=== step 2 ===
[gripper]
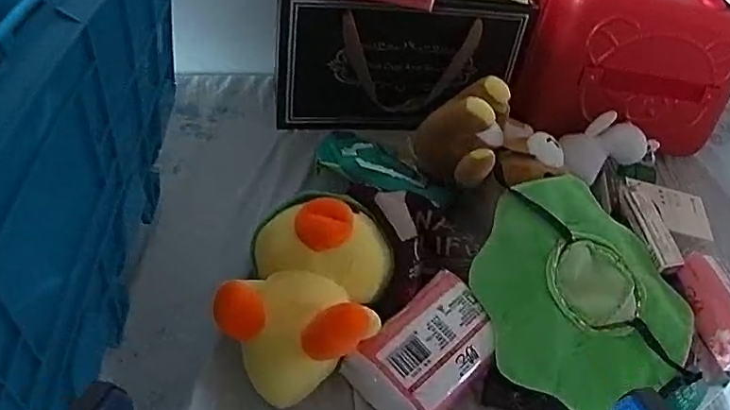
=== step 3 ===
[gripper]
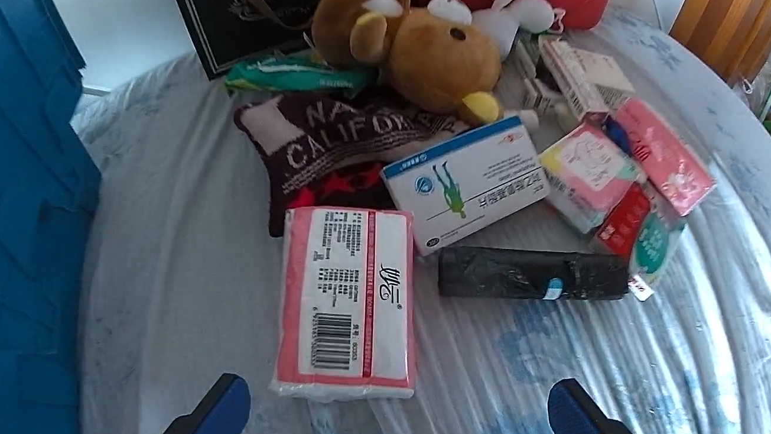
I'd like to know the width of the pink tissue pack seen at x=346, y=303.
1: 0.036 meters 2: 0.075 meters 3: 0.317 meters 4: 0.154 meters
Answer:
2
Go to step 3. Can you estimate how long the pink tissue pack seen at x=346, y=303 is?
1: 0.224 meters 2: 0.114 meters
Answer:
2
